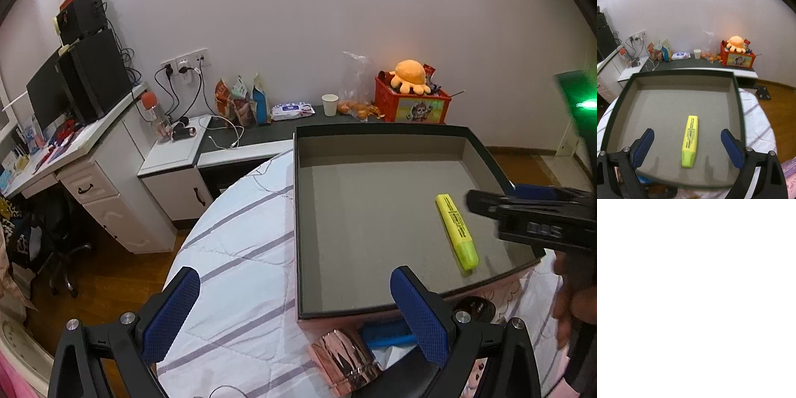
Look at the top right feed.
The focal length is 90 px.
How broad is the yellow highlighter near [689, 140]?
Around 1.1 inches, I'd say.

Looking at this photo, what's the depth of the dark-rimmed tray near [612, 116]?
The depth is 7.0 inches.

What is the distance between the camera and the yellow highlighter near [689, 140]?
Roughly 6.6 inches from the viewpoint.

